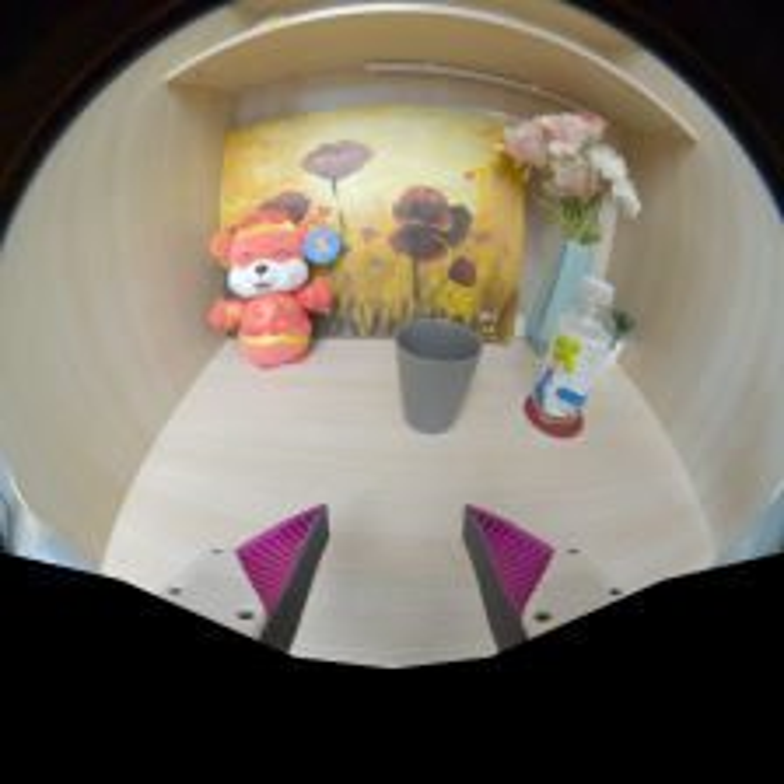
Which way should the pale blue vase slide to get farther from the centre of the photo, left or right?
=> right
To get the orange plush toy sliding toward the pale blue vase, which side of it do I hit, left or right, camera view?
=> left
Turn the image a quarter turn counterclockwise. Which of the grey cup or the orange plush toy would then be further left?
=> the orange plush toy
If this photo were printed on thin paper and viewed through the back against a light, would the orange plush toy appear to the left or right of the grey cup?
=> right
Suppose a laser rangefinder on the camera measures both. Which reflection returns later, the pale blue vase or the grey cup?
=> the pale blue vase
